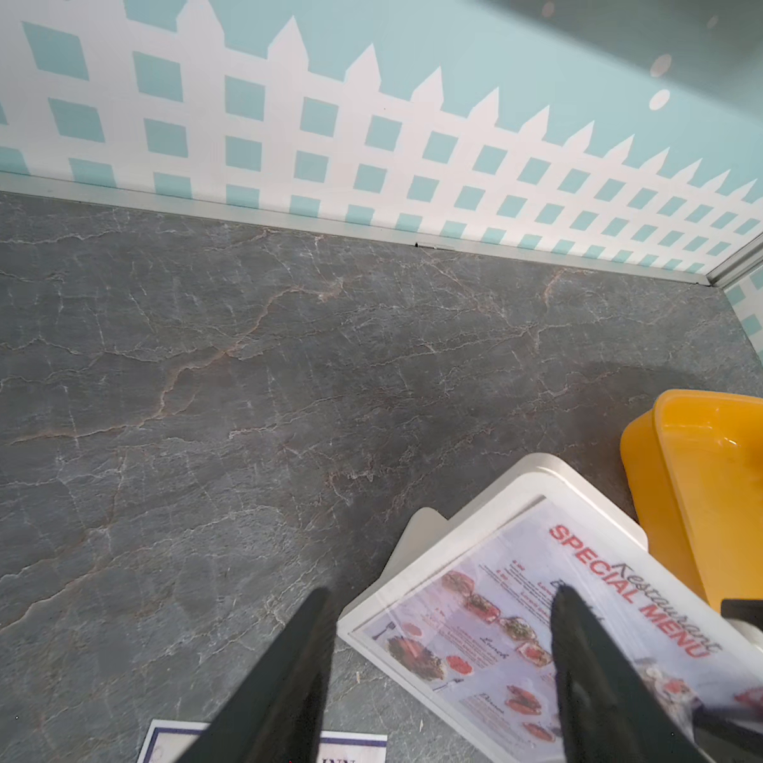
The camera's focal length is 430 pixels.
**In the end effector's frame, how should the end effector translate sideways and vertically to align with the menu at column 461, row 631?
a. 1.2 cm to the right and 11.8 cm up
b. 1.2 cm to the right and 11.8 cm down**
b

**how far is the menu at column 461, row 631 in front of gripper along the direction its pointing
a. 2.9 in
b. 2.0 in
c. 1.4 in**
a

